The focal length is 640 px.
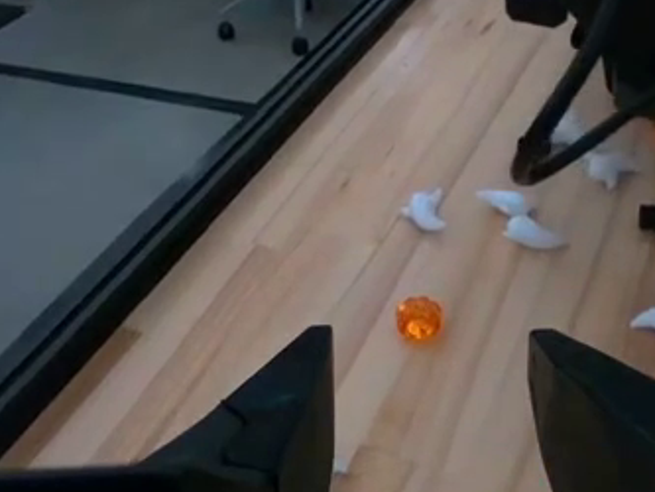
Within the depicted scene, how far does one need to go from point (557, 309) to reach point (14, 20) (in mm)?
3476

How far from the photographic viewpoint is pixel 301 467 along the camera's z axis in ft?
0.240

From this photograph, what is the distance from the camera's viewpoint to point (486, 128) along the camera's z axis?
1.358 ft

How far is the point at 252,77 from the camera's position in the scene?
236.1 centimetres

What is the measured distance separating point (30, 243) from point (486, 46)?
1.700 m

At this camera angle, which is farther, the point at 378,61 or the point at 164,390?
the point at 378,61

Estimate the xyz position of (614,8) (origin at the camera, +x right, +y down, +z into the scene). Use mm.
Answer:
(93, -77, 197)

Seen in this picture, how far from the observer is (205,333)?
0.339 metres

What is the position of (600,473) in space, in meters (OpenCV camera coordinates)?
(0.035, 0.029, 0.078)

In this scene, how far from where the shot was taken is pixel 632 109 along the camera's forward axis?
25.5 centimetres

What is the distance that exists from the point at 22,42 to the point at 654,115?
3.212 meters

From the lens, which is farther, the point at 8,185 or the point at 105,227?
the point at 8,185

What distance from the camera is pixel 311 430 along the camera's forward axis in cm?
7.7

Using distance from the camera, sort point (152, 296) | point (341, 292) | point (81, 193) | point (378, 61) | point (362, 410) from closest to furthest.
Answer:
point (362, 410), point (341, 292), point (152, 296), point (378, 61), point (81, 193)

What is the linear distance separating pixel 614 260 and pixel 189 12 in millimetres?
2887

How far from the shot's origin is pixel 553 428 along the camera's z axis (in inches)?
3.64

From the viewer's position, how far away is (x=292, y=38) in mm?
2527

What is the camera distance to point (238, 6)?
9.013 ft

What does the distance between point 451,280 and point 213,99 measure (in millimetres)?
2083

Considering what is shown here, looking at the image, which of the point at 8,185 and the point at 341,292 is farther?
the point at 8,185

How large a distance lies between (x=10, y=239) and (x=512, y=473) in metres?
1.943

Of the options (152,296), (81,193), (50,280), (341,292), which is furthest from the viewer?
(81,193)

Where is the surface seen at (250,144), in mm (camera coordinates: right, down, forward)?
(-49, -67, 428)
